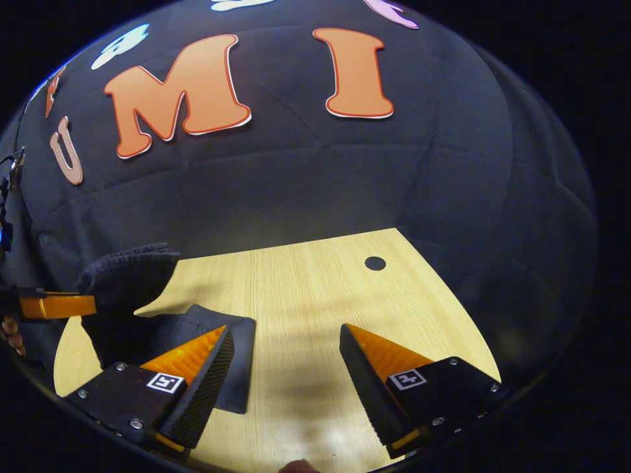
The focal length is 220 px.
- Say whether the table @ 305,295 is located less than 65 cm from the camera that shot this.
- Yes
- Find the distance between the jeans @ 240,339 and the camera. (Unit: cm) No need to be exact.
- 31 cm
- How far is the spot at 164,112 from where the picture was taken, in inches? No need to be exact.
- 11 in
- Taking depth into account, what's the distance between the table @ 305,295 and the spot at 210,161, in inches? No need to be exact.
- 15 in
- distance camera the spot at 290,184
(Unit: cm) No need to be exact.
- 46 cm
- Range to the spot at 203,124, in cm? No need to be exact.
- 32 cm
